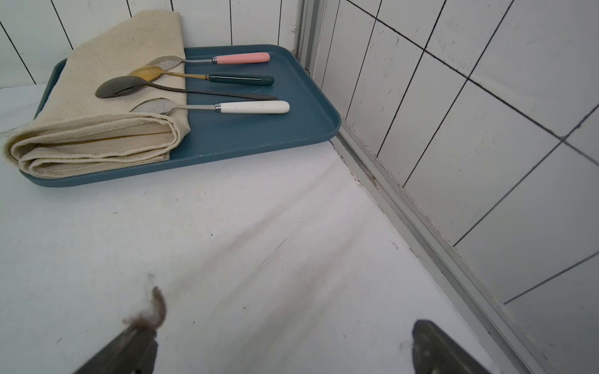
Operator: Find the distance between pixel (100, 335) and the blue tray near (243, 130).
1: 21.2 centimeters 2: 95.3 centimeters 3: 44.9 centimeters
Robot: 1
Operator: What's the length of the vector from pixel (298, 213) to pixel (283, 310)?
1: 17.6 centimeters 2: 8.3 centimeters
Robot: 2
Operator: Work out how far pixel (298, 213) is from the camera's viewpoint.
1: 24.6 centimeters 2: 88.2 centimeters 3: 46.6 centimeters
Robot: 1
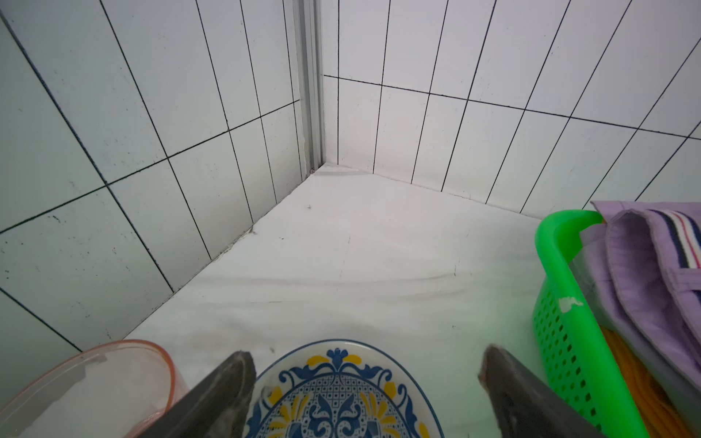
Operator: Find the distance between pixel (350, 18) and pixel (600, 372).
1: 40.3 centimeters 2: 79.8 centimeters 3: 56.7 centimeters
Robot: 1
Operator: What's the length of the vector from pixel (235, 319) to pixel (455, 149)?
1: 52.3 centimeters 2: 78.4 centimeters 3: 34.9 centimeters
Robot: 3
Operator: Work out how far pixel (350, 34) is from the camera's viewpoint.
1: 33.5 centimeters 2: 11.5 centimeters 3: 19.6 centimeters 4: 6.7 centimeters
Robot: 1
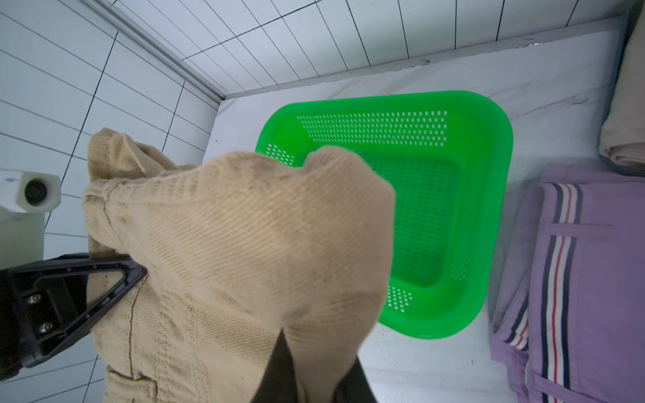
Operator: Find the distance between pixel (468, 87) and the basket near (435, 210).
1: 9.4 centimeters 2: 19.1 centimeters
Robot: 2
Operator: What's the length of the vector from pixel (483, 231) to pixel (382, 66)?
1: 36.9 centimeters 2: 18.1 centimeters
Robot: 1
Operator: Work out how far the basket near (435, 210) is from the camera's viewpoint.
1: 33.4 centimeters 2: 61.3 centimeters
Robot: 1
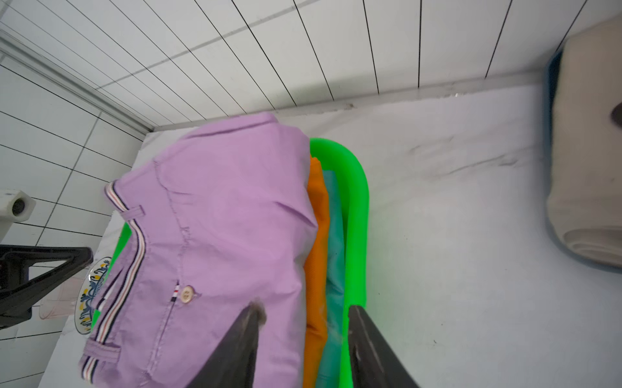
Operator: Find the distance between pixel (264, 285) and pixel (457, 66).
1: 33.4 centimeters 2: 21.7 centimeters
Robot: 1
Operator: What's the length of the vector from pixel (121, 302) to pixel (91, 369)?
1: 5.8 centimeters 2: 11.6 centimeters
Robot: 1
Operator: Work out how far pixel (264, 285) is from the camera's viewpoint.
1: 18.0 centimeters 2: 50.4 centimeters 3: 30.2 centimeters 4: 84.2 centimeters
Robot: 1
